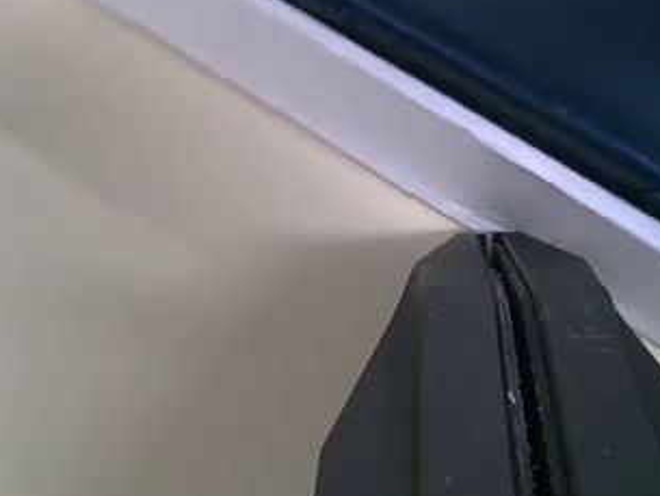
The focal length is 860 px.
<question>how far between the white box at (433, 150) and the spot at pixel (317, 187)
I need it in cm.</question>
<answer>1.8 cm</answer>
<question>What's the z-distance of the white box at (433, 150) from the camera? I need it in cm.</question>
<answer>9.3 cm</answer>
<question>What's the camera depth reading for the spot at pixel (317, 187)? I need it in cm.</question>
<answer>10.5 cm</answer>
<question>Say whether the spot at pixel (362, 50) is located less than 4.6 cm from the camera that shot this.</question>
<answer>nope</answer>
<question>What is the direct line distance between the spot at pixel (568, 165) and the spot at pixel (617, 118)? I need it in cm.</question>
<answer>0.7 cm</answer>
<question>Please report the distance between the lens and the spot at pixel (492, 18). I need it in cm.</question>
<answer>8.8 cm</answer>
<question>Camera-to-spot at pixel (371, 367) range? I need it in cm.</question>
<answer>7.5 cm</answer>
